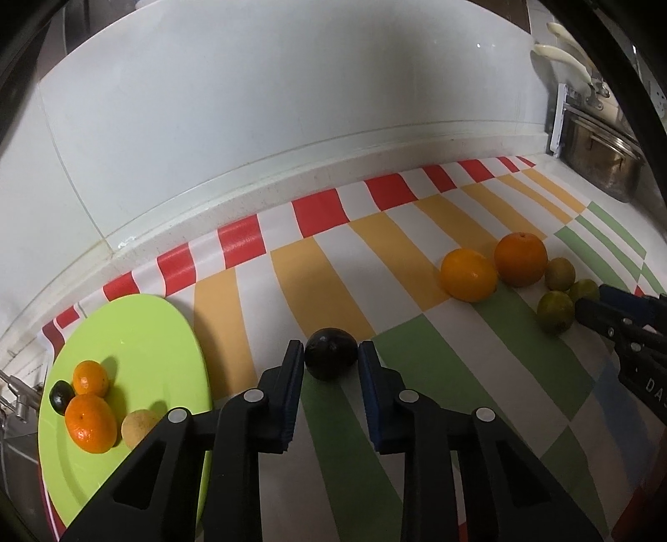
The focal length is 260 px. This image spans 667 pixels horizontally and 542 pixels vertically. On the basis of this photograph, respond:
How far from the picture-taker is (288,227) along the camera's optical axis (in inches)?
8.58

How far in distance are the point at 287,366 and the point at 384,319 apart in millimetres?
75

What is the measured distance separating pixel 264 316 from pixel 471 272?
5.18 inches

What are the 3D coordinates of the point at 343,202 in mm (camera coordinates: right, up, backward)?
(12, 75, -229)

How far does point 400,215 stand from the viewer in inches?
8.58

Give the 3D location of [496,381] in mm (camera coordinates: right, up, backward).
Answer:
(89, -53, -110)

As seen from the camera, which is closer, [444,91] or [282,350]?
[282,350]

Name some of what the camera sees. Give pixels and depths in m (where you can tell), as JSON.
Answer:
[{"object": "yellow-orange citrus", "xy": [468, 274], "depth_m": 0.133}, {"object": "striped cloth", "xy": [417, 375], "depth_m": 0.122}, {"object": "pale fruit", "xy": [136, 426], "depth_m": 0.089}, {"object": "small dark fruit", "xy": [61, 395]}, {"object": "lime-green plate", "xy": [138, 333], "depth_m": 0.149}, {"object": "dark round fruit", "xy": [331, 352], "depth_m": 0.114}]

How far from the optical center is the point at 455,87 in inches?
8.32

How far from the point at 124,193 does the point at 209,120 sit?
97mm

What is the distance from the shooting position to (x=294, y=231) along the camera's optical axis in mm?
217

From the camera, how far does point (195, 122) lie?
15.4 centimetres

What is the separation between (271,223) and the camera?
0.708 ft

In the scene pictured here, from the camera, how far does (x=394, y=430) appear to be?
0.212 ft

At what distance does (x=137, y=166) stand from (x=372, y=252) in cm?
20.9

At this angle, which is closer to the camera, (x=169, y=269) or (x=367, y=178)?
(x=169, y=269)

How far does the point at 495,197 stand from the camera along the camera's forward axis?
22.6cm

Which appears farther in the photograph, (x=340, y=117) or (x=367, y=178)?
(x=367, y=178)
